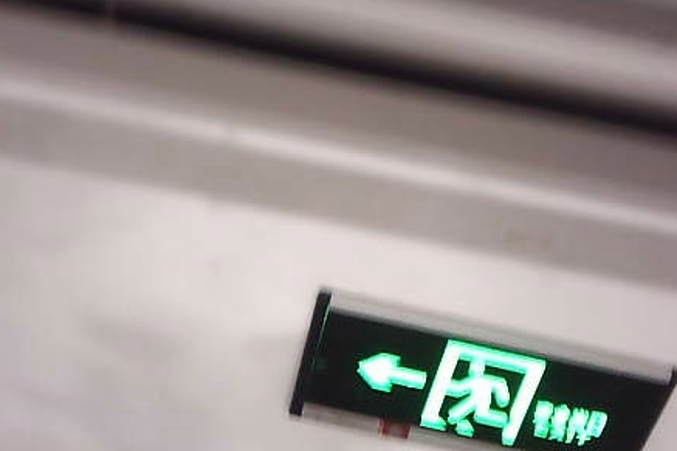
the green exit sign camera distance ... 61.5 cm
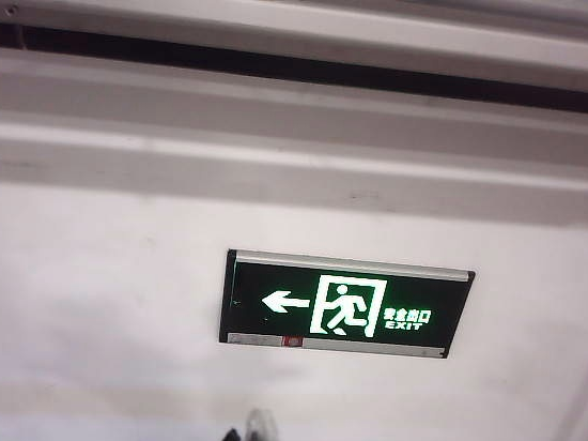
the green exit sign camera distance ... 61.5 cm
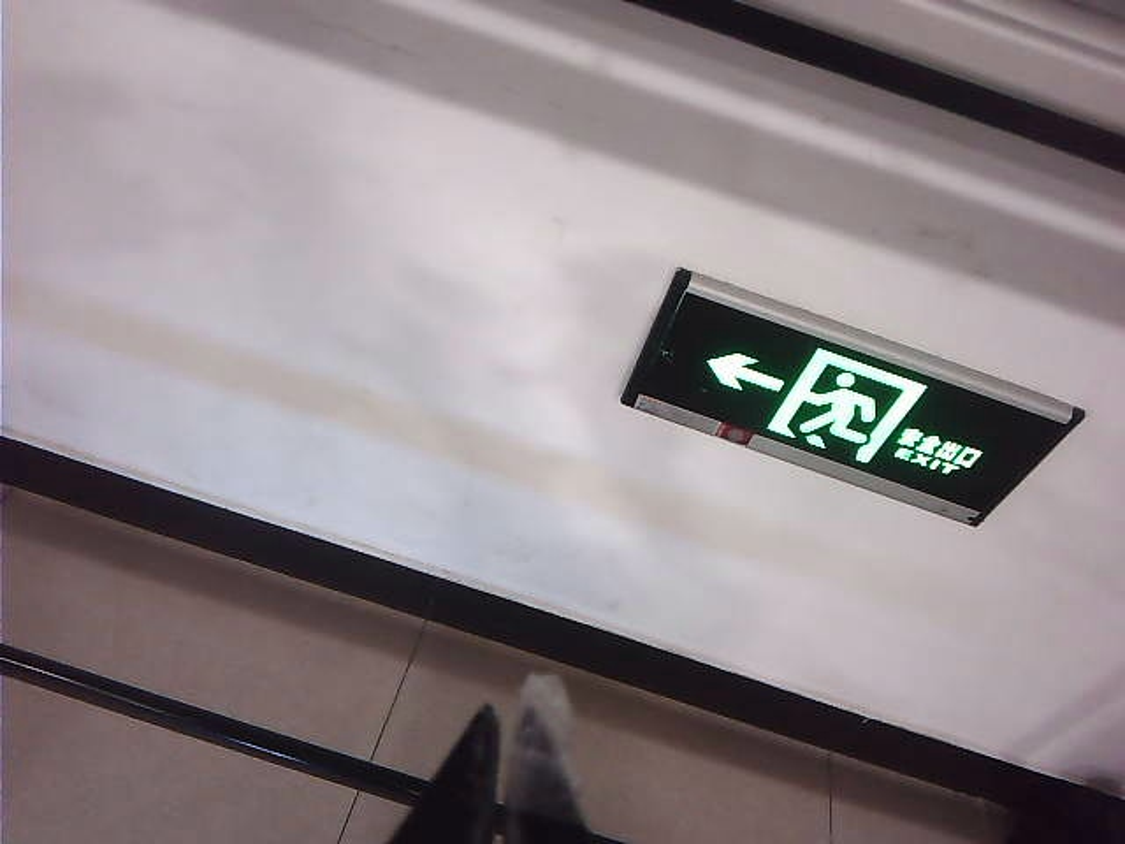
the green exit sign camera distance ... 61.0 cm
